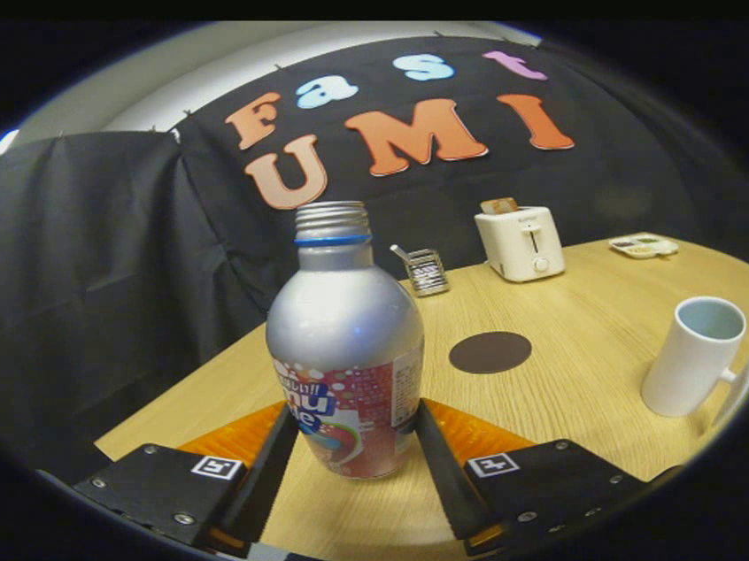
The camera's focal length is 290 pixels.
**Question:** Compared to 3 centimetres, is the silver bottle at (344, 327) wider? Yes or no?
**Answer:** Yes

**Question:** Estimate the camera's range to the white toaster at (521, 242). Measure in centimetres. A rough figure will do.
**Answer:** 44 centimetres, roughly.

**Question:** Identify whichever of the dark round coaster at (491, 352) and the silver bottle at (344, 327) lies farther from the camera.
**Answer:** It would be the dark round coaster.

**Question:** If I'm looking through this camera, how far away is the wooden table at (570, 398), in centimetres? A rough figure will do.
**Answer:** Roughly 18 centimetres.

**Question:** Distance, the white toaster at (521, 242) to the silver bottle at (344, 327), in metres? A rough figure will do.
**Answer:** I'd say 0.48 metres.

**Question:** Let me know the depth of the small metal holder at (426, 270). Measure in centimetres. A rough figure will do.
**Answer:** It's about 60 centimetres away.

